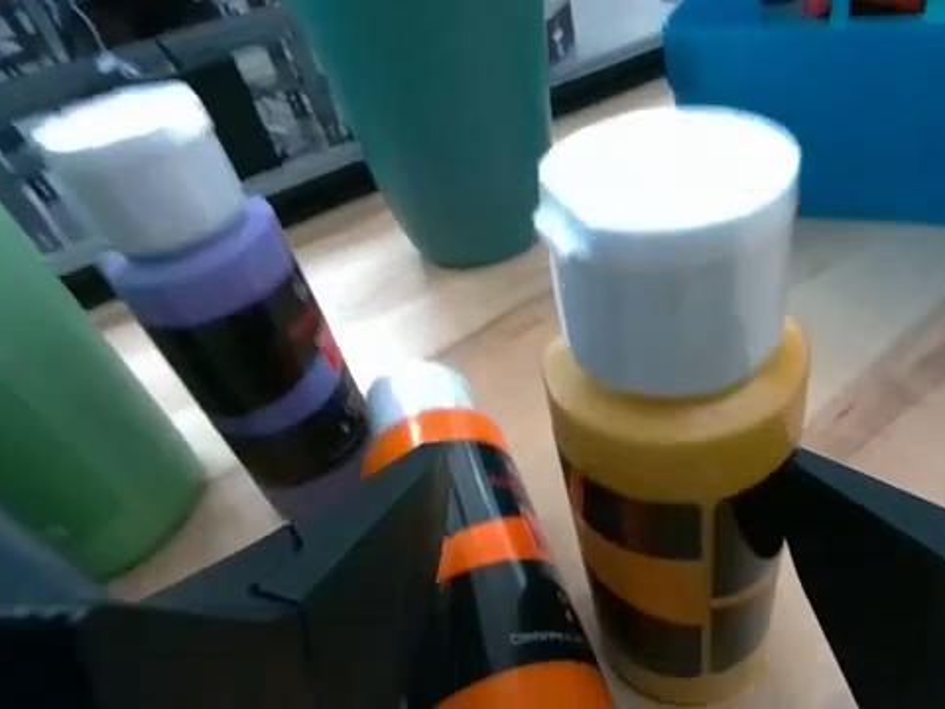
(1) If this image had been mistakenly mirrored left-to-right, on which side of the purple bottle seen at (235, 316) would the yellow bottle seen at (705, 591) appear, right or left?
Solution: Left.
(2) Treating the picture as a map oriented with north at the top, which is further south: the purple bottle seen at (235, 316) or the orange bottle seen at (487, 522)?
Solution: The orange bottle.
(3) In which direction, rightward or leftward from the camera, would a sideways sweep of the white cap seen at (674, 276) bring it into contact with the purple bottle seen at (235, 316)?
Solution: Leftward.
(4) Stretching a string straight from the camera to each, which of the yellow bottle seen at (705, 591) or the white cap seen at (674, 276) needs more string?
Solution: The yellow bottle.
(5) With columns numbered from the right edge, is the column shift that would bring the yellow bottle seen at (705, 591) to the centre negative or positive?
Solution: Positive.
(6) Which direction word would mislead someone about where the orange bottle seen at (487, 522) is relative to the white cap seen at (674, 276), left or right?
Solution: Right.
